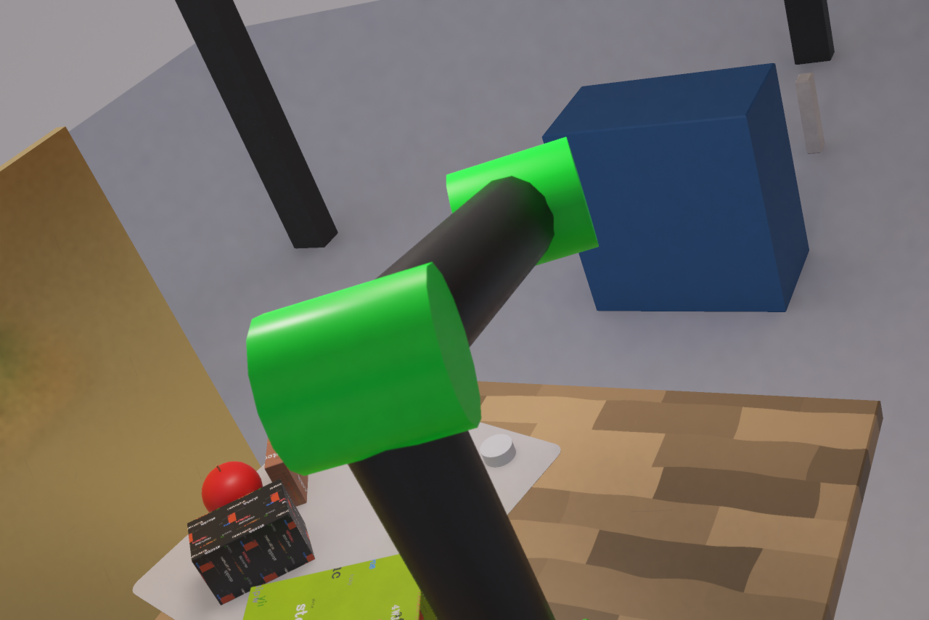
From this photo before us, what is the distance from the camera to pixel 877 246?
8.543ft

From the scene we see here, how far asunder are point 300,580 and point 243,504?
15.9 cm

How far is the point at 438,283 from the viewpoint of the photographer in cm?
61.2

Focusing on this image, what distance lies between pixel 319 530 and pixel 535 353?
1501mm

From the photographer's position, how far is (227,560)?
1.18 metres

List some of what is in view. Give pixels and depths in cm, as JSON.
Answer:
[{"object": "cap", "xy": [498, 450], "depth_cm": 124.3}]

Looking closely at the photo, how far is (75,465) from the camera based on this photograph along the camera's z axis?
1.50m

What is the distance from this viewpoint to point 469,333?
66.9cm

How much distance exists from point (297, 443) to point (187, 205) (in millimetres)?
4058

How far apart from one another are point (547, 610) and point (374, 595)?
1.078ft

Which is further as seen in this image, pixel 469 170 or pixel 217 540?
pixel 217 540

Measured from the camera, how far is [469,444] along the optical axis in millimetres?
651

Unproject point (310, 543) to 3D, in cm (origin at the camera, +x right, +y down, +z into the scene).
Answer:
(-18.3, 27.8, 124.2)

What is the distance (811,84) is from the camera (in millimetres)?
2976

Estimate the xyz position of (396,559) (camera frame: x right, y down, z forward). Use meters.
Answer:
(-0.070, 0.257, 1.075)

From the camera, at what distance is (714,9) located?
4323 mm

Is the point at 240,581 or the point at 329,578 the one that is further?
the point at 240,581

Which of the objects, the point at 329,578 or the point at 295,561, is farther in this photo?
the point at 295,561
